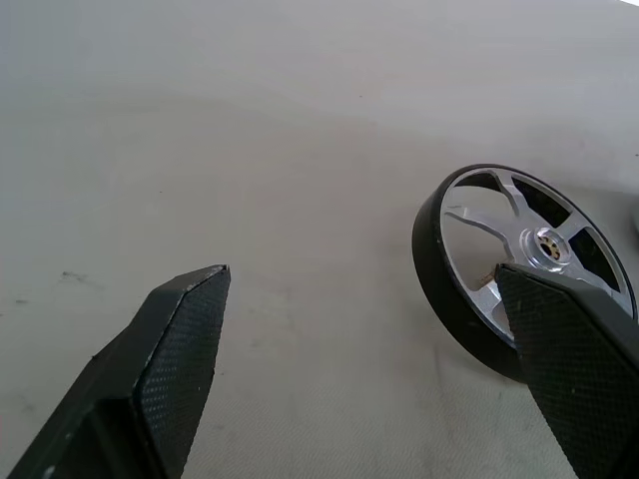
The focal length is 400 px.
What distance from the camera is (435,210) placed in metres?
0.14

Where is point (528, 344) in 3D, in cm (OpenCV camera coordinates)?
(4.6, 2.3, 8.6)

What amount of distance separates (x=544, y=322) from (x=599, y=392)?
0.060 feet

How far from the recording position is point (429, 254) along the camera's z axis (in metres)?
0.13

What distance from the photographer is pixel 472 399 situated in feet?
0.43

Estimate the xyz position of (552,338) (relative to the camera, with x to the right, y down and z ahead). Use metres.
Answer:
(0.046, 0.019, 0.077)

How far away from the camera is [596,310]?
0.07 meters

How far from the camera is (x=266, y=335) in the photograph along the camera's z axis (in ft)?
0.45

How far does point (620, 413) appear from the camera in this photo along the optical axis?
0.197 ft

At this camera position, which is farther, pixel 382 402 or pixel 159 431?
pixel 382 402

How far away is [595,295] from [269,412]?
0.09 metres

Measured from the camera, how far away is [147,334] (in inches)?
2.55

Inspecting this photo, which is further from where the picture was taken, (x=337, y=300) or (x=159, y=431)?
(x=337, y=300)

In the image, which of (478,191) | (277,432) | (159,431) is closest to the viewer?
(159,431)

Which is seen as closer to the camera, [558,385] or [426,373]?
[558,385]

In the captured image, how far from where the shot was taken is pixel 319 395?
126 mm

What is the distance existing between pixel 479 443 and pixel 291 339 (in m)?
0.07

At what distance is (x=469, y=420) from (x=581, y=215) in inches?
4.00

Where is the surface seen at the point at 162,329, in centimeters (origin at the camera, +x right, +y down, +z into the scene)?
(-2.6, 1.5, 6.5)

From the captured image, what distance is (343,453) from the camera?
0.380ft

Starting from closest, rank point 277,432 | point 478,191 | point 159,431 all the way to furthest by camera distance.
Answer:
1. point 159,431
2. point 277,432
3. point 478,191

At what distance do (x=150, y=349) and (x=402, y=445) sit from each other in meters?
0.09

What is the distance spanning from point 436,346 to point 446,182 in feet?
0.20
